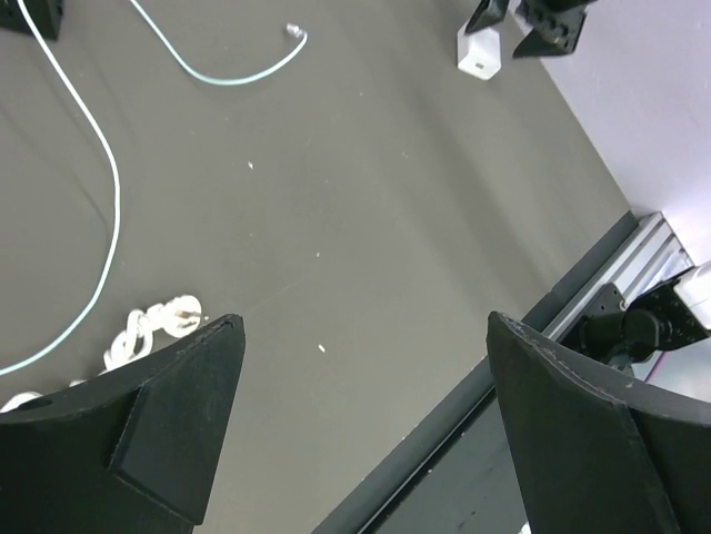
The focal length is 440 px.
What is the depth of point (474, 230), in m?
0.526
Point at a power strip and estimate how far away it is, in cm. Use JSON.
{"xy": [50, 19], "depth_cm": 35.1}
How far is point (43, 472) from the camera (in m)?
0.059
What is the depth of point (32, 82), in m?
0.353
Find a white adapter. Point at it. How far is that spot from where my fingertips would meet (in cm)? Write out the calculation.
Where the fingertips would meet: pixel (363, 323), depth ≈ 14.9 cm
White adapter: pixel (478, 49), depth ≈ 56.7 cm
Ahead = object depth − fingertip depth = 56.7 − 14.9 = 41.8 cm
Right of the fingertips ≈ 15.3 cm
Down from the fingertips ≈ -30.6 cm
Total distance = √(ahead² + right² + down²) = √(41.8² + 15.3² + (-30.6)²) = 54.0 cm
